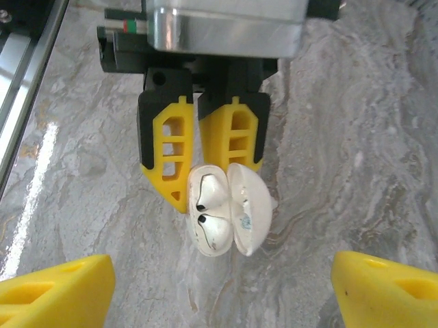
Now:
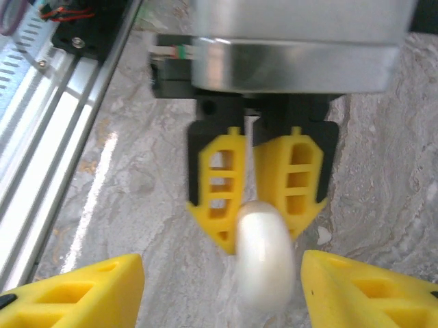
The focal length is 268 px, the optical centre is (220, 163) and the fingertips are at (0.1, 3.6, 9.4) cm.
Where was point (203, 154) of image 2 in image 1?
[156, 120]
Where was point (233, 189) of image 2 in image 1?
[184, 152]
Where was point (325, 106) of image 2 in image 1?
[258, 79]
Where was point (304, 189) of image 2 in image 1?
[244, 151]
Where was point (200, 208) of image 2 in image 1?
[154, 170]
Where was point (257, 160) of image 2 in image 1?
[203, 132]
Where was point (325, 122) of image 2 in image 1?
[259, 93]
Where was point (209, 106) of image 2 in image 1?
[159, 78]
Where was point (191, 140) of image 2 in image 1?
[145, 109]
